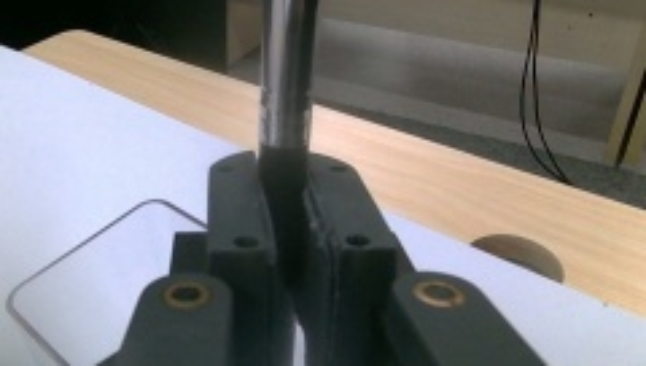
Given pixel (x=598, y=133) and the dark pen seen at (x=289, y=17), the farther one from the lens is pixel (x=598, y=133).
When pixel (x=491, y=146) and pixel (x=620, y=55) are compared by camera distance, the farther is pixel (x=491, y=146).
The vector from pixel (x=149, y=125) to the dark pen seen at (x=289, y=17) has a length of three hundred sixty-one millimetres.
